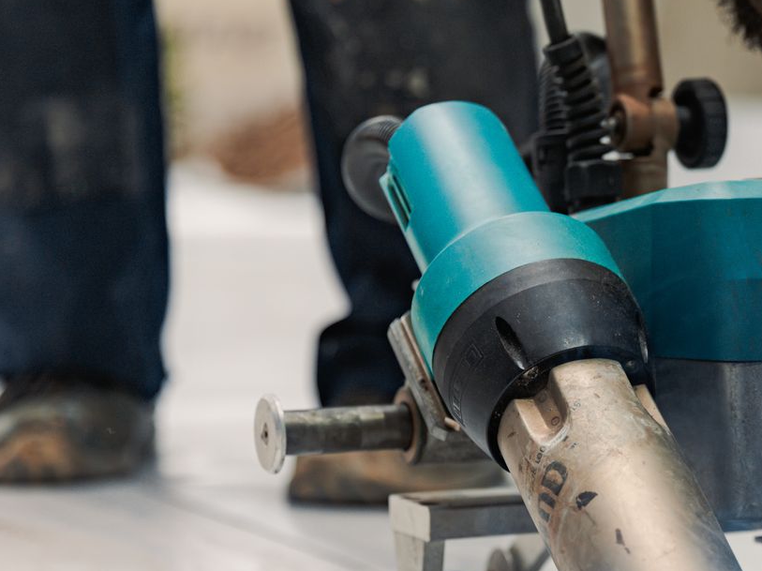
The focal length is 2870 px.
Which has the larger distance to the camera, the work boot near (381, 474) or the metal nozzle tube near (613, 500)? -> the work boot
